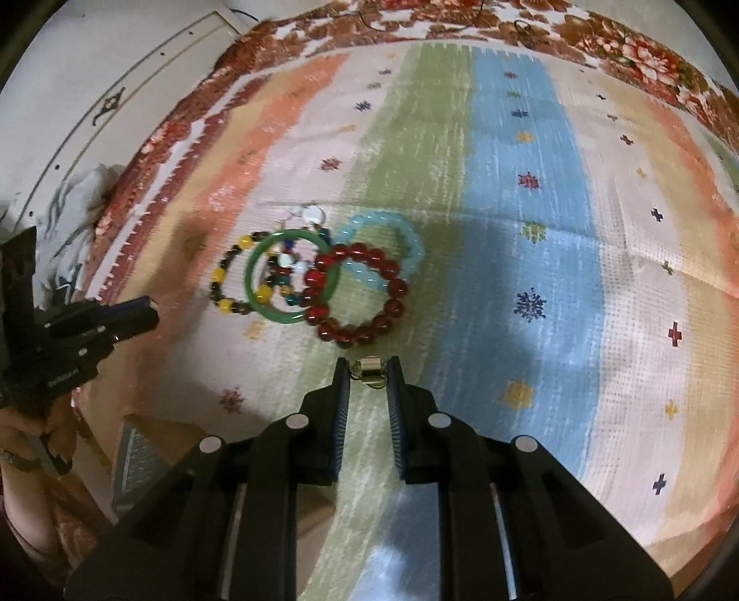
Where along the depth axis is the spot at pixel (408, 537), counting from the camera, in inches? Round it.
5 in

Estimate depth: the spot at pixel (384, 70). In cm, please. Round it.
33 cm

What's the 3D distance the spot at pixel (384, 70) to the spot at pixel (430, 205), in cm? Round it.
30 cm

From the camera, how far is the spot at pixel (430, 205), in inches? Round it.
8 in

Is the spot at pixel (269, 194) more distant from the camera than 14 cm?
yes

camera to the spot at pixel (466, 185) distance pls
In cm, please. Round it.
22 cm

